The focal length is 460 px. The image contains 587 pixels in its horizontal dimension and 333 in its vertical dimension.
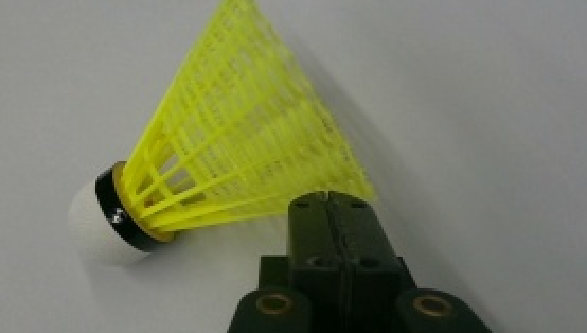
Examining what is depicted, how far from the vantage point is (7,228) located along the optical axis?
0.491ft

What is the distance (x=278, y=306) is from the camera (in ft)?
0.231

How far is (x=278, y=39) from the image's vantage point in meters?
0.170

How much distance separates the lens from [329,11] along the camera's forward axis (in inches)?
6.90

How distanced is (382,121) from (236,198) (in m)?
0.059

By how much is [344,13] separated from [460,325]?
0.134 m

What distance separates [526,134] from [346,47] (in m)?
0.066

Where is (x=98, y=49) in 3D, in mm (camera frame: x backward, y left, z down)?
(-182, 77, -46)

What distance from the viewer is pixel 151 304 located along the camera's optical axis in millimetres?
132

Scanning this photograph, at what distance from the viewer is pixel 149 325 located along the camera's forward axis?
129 mm

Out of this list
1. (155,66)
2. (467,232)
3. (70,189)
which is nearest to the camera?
(467,232)

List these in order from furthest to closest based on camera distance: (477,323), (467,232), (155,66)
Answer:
(155,66) → (467,232) → (477,323)

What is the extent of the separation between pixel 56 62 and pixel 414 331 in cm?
17.4

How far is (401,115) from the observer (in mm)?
150

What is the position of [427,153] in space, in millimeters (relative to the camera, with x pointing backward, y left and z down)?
(-143, -41, -4)

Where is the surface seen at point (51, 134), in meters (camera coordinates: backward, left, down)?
(-0.165, 0.088, -0.012)

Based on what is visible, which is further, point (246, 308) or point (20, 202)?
point (20, 202)

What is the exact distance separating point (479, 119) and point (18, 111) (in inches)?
6.49

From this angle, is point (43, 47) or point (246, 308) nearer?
point (246, 308)

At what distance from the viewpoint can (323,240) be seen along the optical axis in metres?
0.084

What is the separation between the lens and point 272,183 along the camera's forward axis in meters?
0.120

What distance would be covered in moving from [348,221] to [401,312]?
0.086 feet

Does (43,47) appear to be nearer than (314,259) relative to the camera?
No
